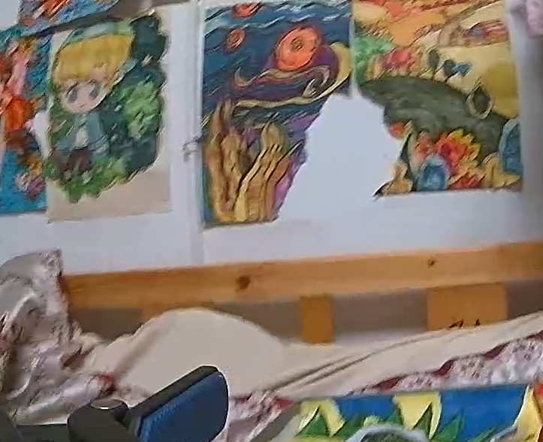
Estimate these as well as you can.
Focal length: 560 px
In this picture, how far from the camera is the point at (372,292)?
Roughly 31.9 inches.
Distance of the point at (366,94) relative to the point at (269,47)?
Roughly 7.2 inches.
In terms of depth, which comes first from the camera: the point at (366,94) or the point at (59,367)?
The point at (59,367).
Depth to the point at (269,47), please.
Roughly 35.7 inches.
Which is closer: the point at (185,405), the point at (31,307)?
The point at (185,405).
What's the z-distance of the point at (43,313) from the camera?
Roughly 30.2 inches.
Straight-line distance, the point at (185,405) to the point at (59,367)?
Roughly 26.0 inches.
